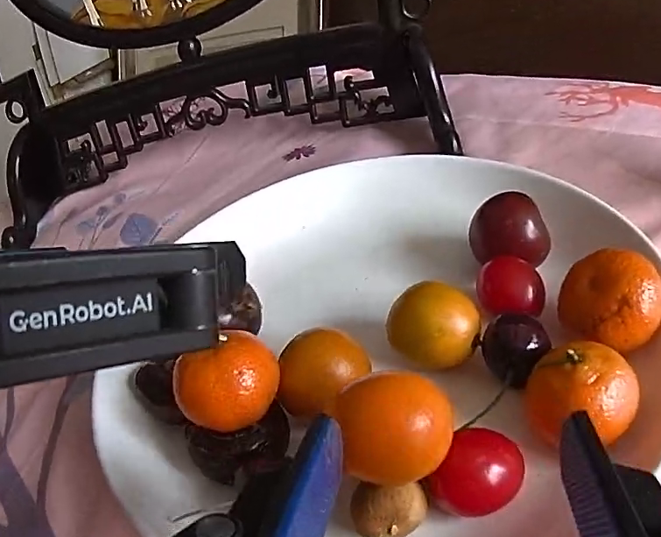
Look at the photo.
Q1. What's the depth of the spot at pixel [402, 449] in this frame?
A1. 145 mm

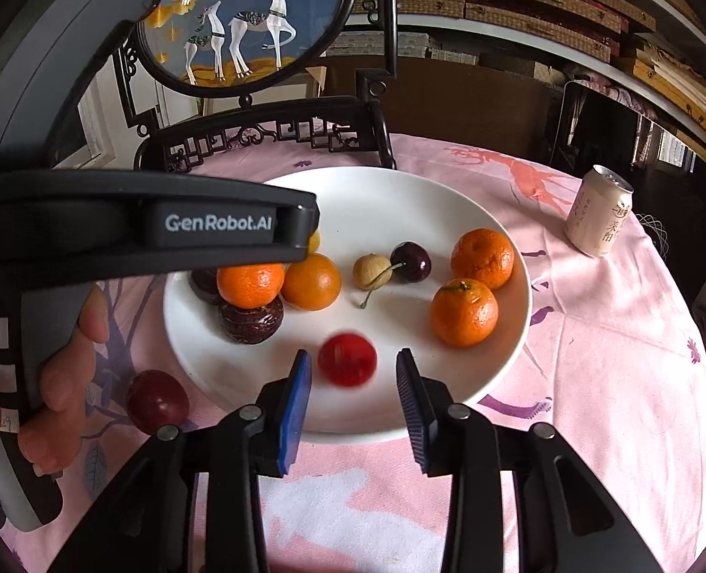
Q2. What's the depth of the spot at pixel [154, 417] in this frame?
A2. 117 mm

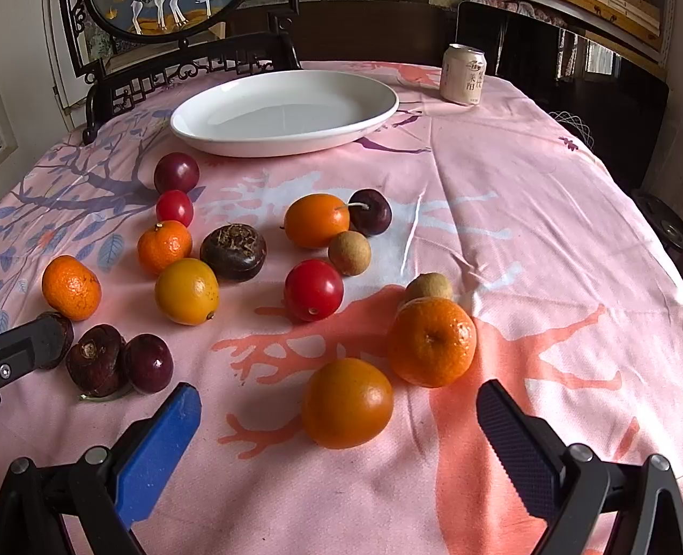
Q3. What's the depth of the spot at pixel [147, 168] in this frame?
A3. 293 mm

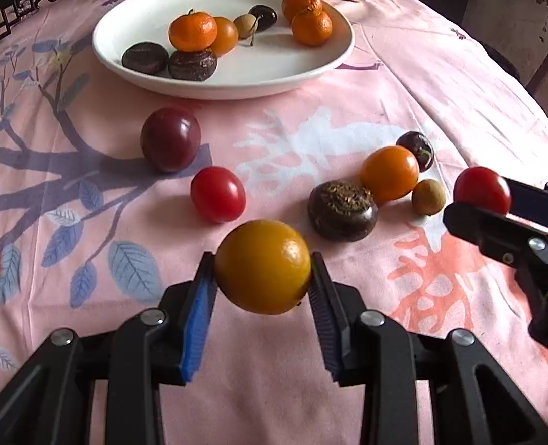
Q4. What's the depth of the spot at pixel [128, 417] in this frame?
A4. 48 mm

